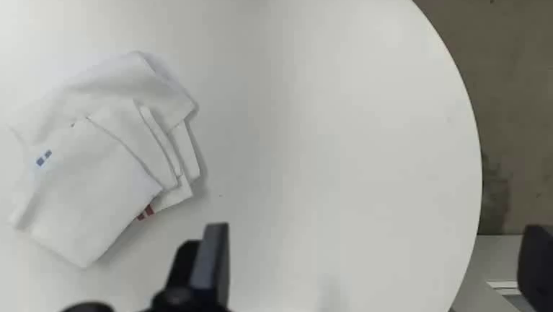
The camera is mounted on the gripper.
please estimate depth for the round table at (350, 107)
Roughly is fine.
The depth is 769 mm.
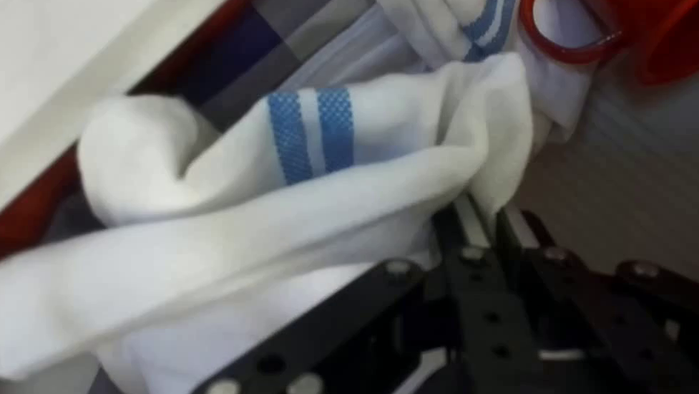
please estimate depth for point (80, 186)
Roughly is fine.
The depth is 205 mm.
